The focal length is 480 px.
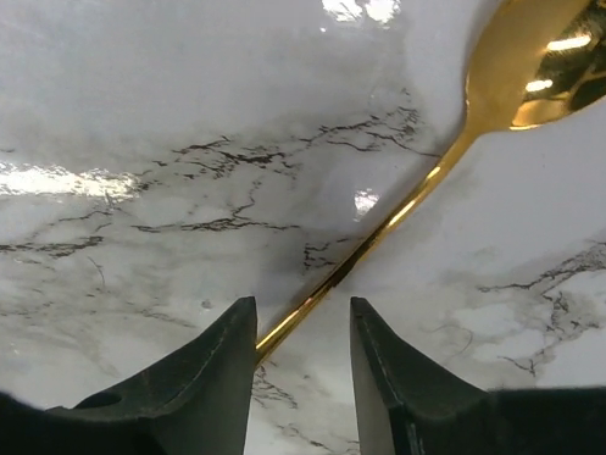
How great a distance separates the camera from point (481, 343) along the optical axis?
0.570 feet

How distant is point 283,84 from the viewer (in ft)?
0.408

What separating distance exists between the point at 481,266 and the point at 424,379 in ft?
0.282

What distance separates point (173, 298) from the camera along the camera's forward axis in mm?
154

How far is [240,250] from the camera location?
147 mm

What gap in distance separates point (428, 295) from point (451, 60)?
0.076m

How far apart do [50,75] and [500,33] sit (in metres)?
0.110

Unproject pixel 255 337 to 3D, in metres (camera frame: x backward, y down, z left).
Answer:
(-0.125, 0.029, 0.012)

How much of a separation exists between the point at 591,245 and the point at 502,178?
4.5cm

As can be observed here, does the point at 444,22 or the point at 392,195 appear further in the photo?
the point at 392,195

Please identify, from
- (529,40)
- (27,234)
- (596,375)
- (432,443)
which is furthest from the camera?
(596,375)

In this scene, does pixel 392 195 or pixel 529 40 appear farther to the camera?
pixel 392 195

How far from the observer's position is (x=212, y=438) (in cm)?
8.0

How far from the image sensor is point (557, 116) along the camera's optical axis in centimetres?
12.3

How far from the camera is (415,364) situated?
9.0 centimetres

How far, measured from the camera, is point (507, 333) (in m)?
0.172

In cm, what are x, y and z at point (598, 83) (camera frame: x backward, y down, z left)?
(-11.7, -3.6, -7.4)

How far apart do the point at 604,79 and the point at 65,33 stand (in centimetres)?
13.1

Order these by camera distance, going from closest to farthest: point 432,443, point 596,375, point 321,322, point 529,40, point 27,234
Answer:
point 432,443 < point 529,40 < point 27,234 < point 321,322 < point 596,375

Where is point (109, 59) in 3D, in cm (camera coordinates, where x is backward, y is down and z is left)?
(-11.9, -4.1, 4.7)

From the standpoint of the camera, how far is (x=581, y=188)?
0.476 ft

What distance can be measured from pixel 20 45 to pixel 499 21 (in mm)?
114

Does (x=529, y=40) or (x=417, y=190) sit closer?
(x=529, y=40)
